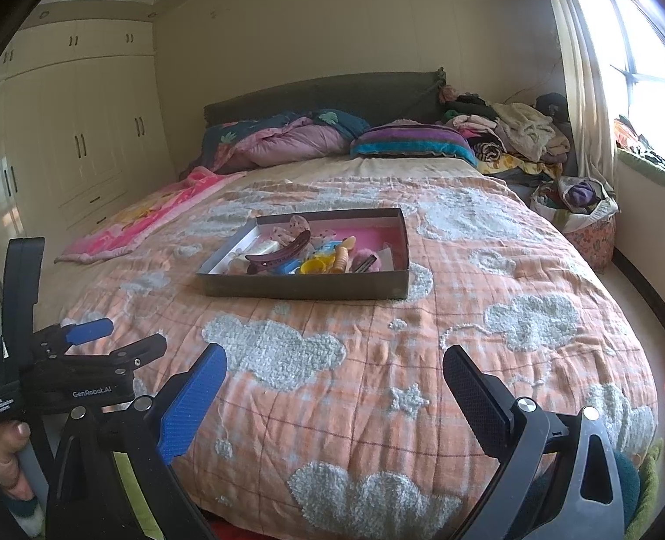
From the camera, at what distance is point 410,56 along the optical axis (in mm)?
1672

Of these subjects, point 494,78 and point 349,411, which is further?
point 494,78

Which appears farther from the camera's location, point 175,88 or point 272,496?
point 175,88

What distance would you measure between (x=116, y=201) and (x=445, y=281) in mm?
2804

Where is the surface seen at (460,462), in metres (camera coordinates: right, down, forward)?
(0.103, 0.155, 0.155)

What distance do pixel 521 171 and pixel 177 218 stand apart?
1.864 meters

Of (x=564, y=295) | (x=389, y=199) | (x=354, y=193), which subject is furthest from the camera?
(x=354, y=193)

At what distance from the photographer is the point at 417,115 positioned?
178.7 cm

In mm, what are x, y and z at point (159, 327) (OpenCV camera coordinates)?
(-253, 83, 326)

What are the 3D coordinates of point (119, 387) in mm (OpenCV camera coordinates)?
(-122, 66, 106)

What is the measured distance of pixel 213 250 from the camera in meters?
0.516

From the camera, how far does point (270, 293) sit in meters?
0.352

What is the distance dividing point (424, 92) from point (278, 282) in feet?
6.971

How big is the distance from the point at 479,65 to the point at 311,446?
262.9 cm

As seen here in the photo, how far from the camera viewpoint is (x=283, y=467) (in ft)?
0.588

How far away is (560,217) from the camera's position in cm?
100.7

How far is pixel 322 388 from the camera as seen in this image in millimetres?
236

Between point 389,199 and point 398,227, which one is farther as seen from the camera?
point 389,199

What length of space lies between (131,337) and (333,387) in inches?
12.45

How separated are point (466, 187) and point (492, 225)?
28.7 cm

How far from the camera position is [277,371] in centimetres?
26.0

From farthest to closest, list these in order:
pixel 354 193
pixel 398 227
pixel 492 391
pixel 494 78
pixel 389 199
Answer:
pixel 494 78 > pixel 354 193 > pixel 389 199 > pixel 398 227 > pixel 492 391

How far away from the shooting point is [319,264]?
1.262ft
